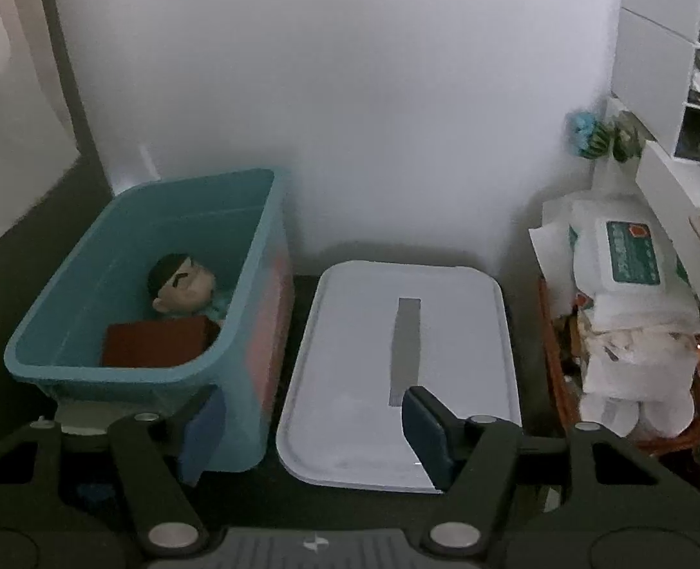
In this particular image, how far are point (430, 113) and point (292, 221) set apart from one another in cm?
21.8

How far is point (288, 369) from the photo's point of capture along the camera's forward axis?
0.454 m

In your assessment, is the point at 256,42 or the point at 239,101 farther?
the point at 239,101

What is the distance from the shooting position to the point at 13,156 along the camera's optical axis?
0.384 meters

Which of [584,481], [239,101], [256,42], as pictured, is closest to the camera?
[584,481]

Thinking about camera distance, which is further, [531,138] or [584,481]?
[531,138]

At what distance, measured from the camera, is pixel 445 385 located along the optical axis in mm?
398

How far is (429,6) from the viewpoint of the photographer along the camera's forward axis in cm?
39.6

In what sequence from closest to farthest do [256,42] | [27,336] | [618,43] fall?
[27,336], [618,43], [256,42]

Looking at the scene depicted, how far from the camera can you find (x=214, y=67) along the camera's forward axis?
0.469 meters

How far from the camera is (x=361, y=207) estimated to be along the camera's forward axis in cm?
55.8

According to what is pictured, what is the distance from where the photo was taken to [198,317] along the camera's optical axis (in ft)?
1.384

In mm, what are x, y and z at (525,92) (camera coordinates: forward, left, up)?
(436, -181, 193)

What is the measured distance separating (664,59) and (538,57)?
0.148 m

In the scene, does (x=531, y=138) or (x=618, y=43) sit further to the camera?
(x=531, y=138)

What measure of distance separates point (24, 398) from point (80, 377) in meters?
0.156

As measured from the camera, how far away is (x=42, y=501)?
0.183ft

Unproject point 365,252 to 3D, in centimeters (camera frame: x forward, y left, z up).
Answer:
(59.8, -1.9, 4.0)

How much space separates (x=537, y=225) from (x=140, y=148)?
1.636ft

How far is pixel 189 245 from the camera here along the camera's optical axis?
51.3 centimetres

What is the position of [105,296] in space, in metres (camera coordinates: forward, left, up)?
(0.424, 0.238, -0.012)

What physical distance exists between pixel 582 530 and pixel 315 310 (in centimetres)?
43.5

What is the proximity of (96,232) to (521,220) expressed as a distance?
465 mm
